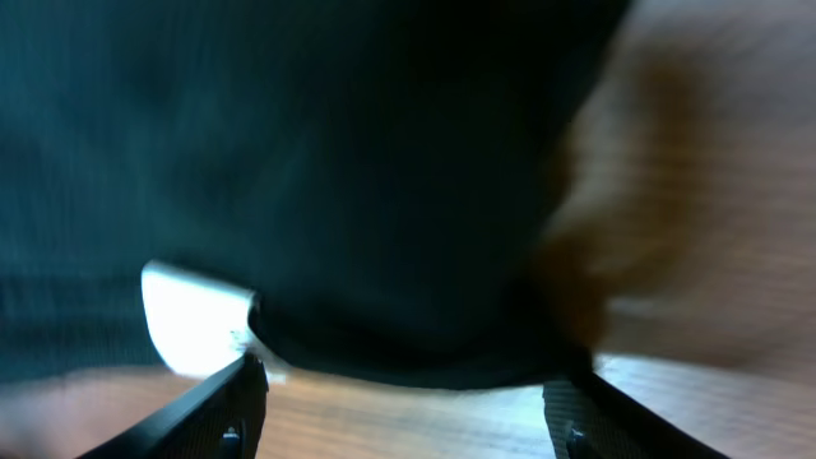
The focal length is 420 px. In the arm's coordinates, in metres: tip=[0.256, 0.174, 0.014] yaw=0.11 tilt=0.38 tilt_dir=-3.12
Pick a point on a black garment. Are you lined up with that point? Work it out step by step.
Black garment: pixel (290, 145)
Spot straight below the gripper: (433, 326)
Gap right in the picture: about -0.040 m
Gap up in the picture: about 0.047 m
Picture right, in the arm's axes = (cos(yaw), sin(yaw)) = (cos(0.11), sin(0.11)) = (0.994, 0.110)
Picture up, in the arm's axes = (-sin(yaw), cos(yaw)) = (-0.110, 0.994)
Move = gap right * picture right + gap up * picture up = -0.040 * (0.994, 0.110) + 0.047 * (-0.110, 0.994) = (-0.045, 0.042) m
Target = tip + move = (0.256, 0.174) + (-0.045, 0.042) = (0.211, 0.216) m
Length of the move = sqrt((-0.045)^2 + 0.042^2) = 0.062 m
Lined up (within 0.02 m)? 0.062 >= 0.02, so no
